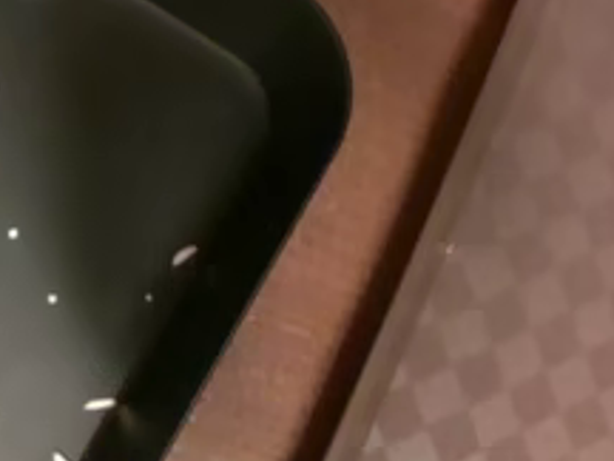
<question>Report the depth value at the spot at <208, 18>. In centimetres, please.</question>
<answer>22.3</answer>
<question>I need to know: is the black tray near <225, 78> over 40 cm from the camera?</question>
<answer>No</answer>
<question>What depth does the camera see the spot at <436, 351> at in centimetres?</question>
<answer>24.4</answer>
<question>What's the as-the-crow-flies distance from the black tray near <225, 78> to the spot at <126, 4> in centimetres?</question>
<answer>2.9</answer>
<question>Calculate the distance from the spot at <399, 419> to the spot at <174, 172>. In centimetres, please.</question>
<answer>8.6</answer>
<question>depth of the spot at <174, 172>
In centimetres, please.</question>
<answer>22.7</answer>
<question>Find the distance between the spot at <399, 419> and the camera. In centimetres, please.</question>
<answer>24.1</answer>
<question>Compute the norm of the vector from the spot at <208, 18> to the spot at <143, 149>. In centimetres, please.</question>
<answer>3.5</answer>
